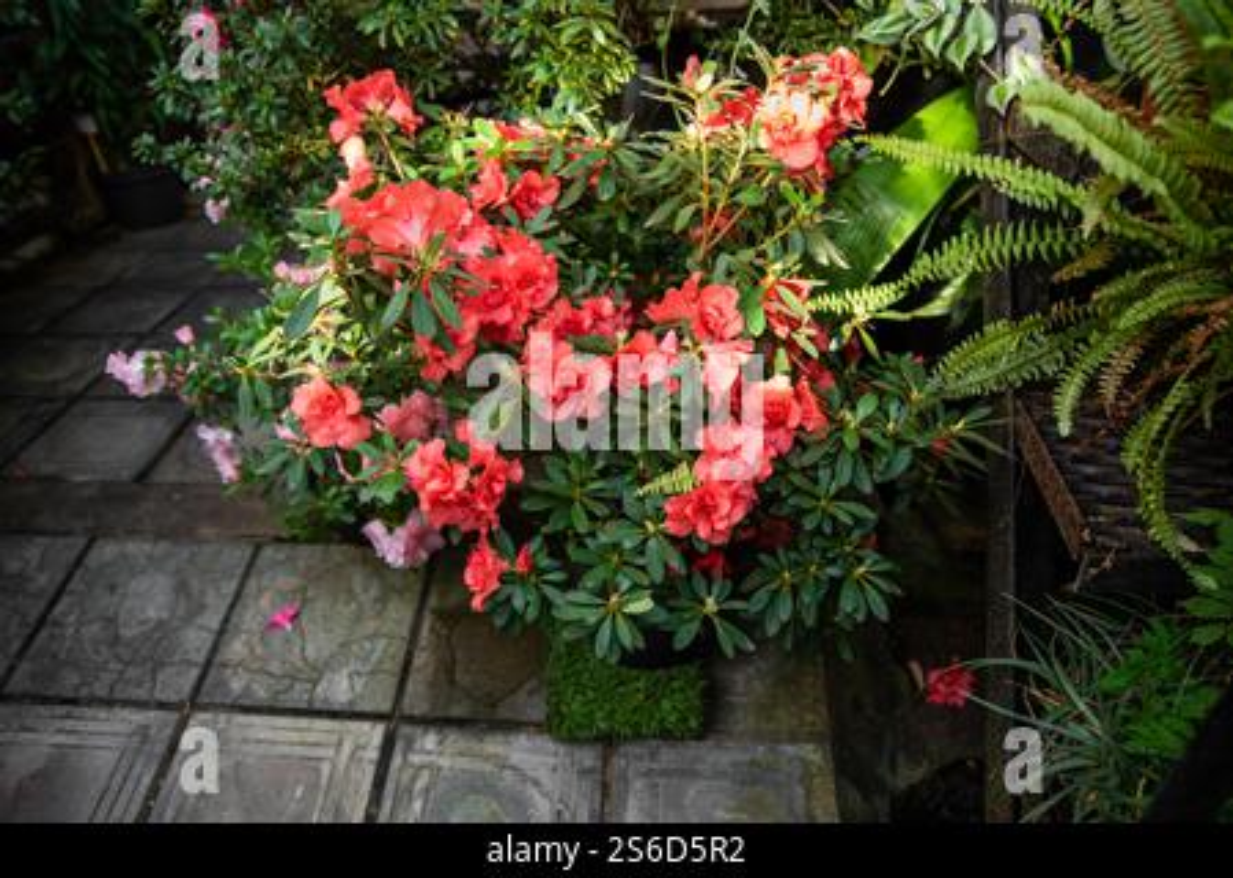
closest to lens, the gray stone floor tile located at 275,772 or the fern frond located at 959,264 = fern frond
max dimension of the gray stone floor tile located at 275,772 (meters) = 0.294
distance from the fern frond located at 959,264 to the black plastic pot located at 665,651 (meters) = 0.682
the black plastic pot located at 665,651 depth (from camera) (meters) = 1.770
